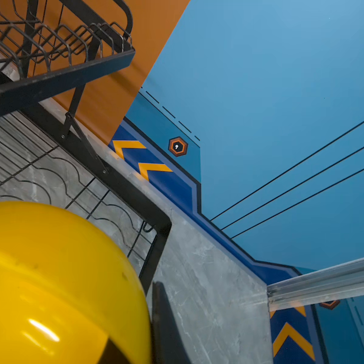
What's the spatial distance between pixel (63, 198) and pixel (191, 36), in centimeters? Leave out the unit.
33.7

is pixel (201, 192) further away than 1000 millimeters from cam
no

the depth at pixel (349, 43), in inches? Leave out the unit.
12.6

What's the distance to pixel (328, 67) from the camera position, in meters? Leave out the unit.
0.340

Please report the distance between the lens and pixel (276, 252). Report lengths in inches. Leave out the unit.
22.2

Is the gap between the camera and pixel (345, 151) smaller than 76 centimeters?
yes

